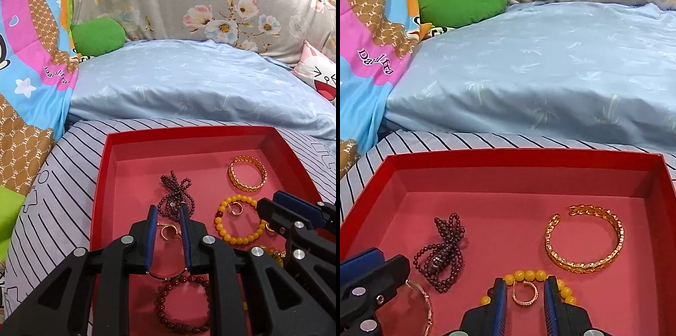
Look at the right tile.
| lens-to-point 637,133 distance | 29.4 cm |
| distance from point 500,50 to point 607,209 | 38.8 cm |
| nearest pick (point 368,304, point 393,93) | Point 368,304 |
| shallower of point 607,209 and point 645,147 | Point 607,209 |
